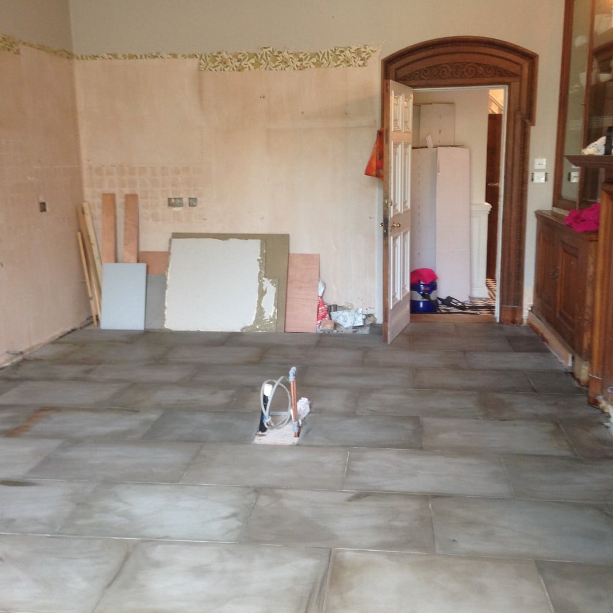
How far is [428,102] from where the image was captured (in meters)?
7.34

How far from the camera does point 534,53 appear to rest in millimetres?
5801

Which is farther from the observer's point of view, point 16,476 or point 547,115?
point 547,115

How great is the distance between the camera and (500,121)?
8.67 m

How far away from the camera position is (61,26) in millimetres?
6133

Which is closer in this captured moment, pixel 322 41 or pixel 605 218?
pixel 605 218

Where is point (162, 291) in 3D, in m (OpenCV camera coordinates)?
(-1.41, -0.14, 6.55)

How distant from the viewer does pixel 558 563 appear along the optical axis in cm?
263

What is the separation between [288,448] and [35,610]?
5.27 feet

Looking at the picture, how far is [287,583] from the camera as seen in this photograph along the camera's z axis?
2529 mm

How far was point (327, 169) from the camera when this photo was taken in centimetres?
628

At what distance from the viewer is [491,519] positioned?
9.69 ft

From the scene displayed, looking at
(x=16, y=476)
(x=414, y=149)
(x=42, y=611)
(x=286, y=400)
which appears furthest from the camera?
(x=414, y=149)

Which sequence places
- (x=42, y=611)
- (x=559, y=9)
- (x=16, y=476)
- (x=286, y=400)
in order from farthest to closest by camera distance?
1. (x=559, y=9)
2. (x=286, y=400)
3. (x=16, y=476)
4. (x=42, y=611)

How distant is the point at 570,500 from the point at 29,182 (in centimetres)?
480

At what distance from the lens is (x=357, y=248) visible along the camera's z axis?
638cm

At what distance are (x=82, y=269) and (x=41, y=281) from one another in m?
0.76

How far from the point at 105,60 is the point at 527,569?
5.73 meters

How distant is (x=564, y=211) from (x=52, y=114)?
15.0 ft

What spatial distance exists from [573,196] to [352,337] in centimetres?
221

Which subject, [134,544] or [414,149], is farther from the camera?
[414,149]

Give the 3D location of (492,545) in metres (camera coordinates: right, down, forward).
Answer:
(0.76, 0.98, 2.75)

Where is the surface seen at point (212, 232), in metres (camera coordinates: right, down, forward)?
(-0.91, -0.72, 6.52)
